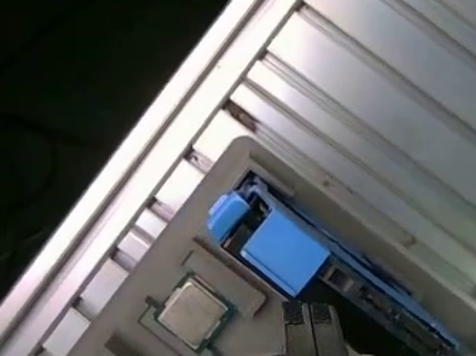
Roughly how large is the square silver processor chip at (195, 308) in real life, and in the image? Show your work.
Real size ≈ 3.4 cm
Edges: (175, 335), (210, 290)
Size in pixels = √((210 - 175)² + (335 - 290)²) = 57 px
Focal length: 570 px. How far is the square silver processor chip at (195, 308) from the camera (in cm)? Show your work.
Distance from the camera = focal length · real size / size in pixels = 570 · 3.4 / 57 = 34.0 cm
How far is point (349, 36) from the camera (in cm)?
37.1
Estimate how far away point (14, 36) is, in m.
1.21
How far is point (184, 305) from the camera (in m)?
0.34
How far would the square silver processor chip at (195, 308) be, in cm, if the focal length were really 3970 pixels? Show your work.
Distance from the camera = focal length · real size / size in pixels = 3970 · 3.4 / 57 = 236.8 cm
